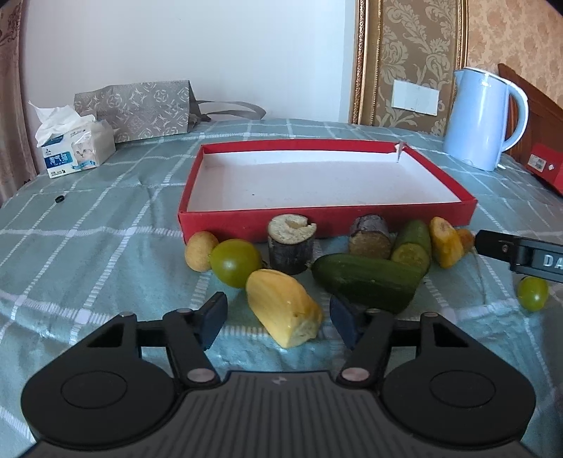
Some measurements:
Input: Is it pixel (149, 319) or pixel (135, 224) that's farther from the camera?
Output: pixel (135, 224)
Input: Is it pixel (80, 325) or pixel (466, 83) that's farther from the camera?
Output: pixel (466, 83)
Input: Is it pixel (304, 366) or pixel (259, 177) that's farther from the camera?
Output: pixel (259, 177)
